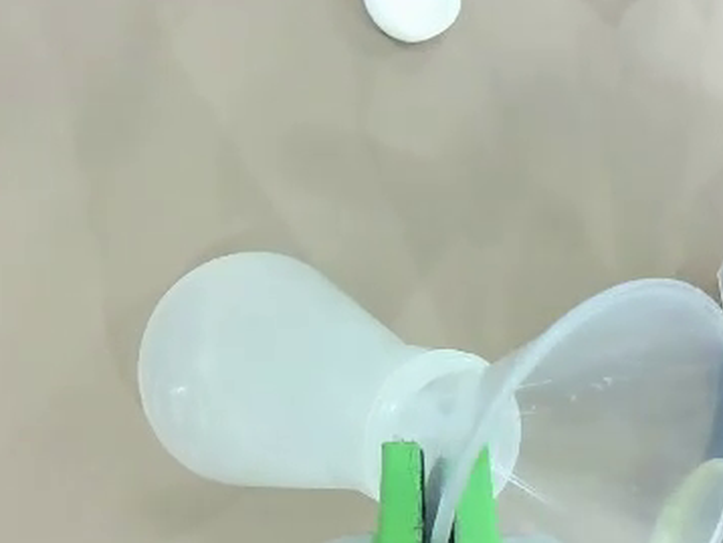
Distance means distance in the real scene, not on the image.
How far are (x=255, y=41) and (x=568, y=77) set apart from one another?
0.198 m

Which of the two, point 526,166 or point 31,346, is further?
point 526,166

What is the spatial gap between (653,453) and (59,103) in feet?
0.869

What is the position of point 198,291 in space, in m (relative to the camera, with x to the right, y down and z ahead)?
(-0.071, 0.008, 0.314)

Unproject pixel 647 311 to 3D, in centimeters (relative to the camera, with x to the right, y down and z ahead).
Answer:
(6.4, 0.9, 15.5)

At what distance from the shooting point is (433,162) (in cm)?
37.8

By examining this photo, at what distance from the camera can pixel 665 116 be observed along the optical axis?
464mm

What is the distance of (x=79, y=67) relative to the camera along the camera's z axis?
0.966ft

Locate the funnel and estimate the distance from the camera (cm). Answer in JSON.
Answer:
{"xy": [629, 398], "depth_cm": 17.1}

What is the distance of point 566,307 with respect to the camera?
16.57 inches

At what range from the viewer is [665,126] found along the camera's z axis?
463 millimetres

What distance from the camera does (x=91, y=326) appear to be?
29.9 centimetres

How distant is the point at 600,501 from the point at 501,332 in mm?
228

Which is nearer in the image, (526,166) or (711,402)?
(711,402)

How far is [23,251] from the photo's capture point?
28.5 cm

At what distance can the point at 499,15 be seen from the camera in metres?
0.398

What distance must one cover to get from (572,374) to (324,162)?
8.02 inches

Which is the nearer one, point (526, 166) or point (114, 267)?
point (114, 267)
